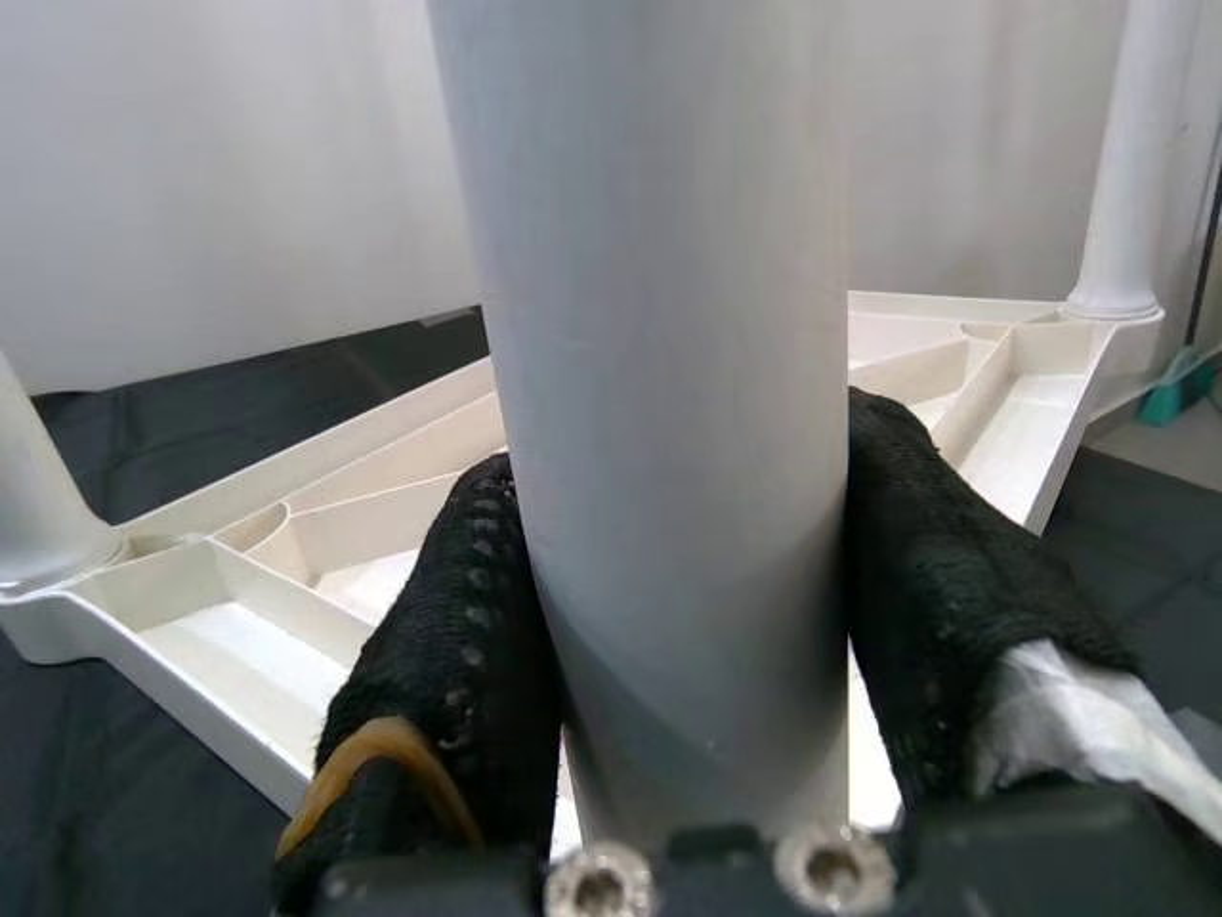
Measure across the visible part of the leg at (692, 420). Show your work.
Real size ≈ 3.0 cm
Edge pixels: (507, 424), (847, 417)
Size in pixels = sqrt((847 - 507)^2 + (424 - 417)^2) = 340 px
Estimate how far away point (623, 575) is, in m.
0.066
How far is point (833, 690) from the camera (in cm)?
7.9
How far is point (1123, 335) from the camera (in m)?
0.417
